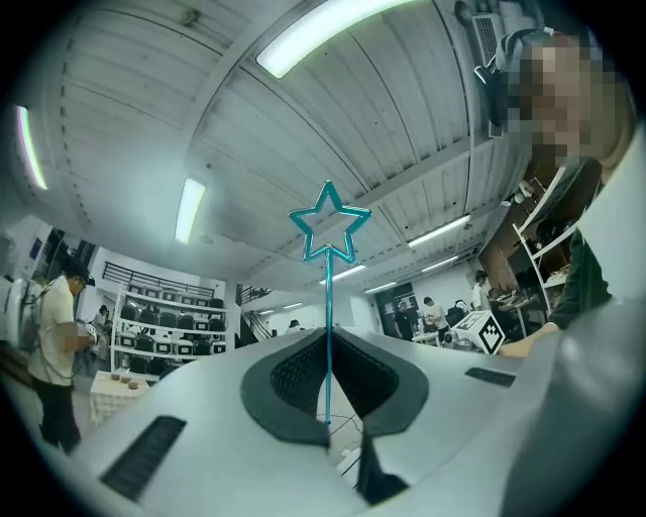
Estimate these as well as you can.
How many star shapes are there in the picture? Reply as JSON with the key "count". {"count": 1}
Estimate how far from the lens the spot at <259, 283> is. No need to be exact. 4.0 metres.
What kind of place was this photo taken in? A large indoor workshop or lab
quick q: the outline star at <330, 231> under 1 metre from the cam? No.
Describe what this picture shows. A wide-angle view from a gripper shows a teal star outline on a thin stem between its dark jaws, with people, shelves and ceiling lights in the room around it.
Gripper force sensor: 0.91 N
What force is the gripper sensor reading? 0.91 N
